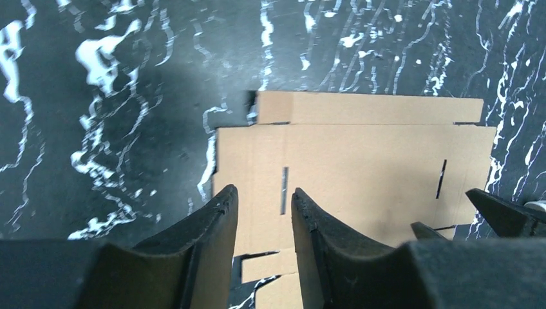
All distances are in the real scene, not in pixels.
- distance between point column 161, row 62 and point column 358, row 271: 21.3 cm
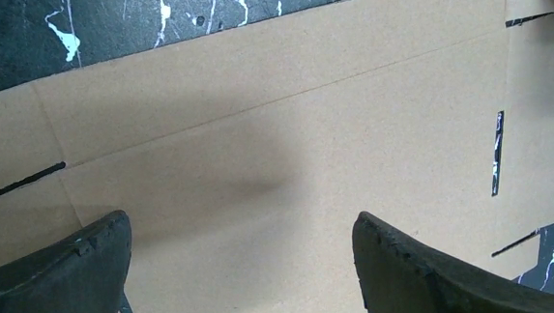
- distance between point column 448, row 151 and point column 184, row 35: 13.8 cm
